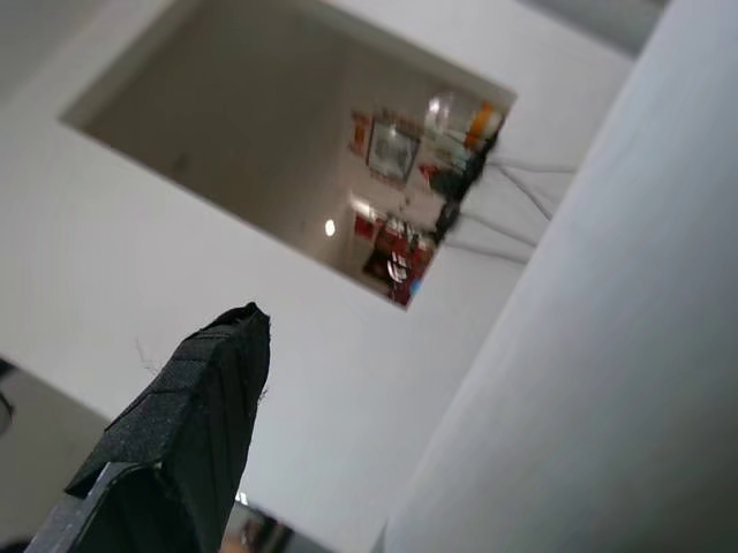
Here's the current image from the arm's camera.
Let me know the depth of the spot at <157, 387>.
7.4 cm
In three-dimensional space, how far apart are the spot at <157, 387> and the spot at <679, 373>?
13.4 cm
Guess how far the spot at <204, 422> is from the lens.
7.0 cm
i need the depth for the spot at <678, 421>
12.9 cm
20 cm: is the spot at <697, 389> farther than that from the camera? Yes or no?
no
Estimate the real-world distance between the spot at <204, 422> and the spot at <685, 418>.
12.7 cm
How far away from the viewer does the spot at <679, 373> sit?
13.1 cm
